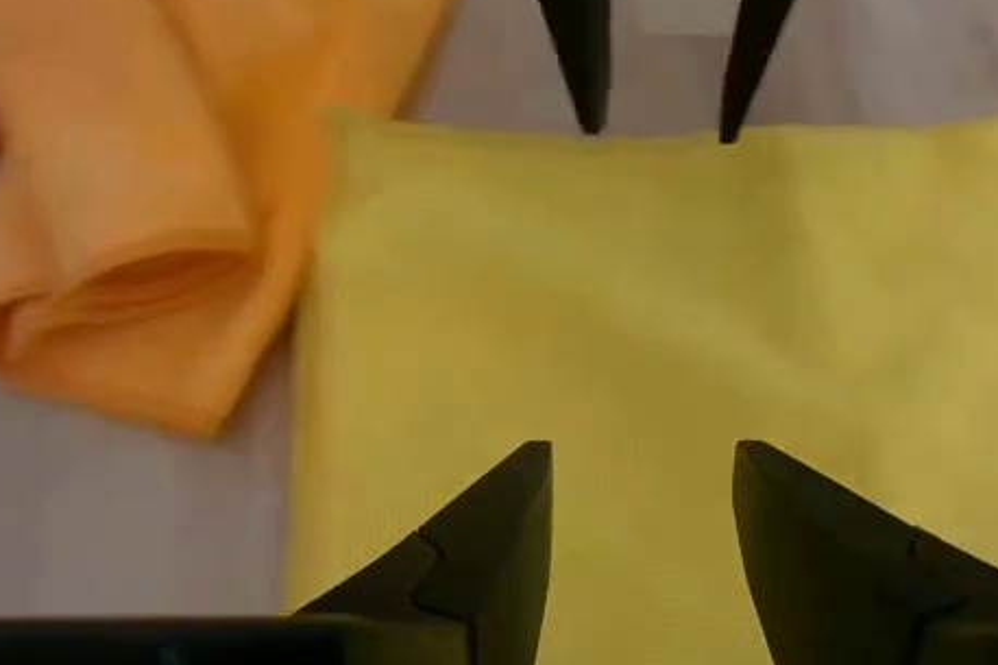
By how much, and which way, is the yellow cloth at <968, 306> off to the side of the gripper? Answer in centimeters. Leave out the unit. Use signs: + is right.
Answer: +10.8
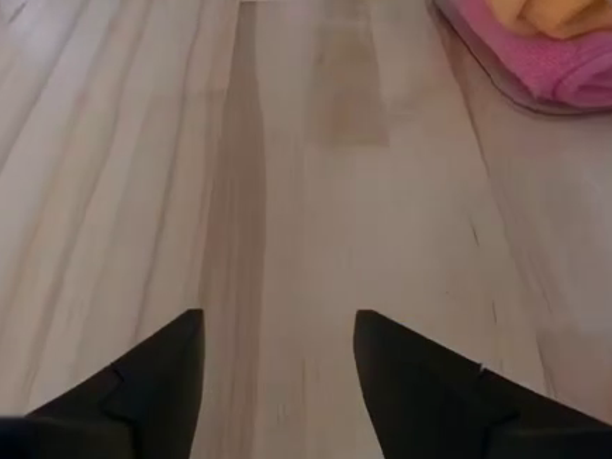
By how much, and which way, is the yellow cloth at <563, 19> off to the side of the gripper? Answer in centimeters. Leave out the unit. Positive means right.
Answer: +14.9
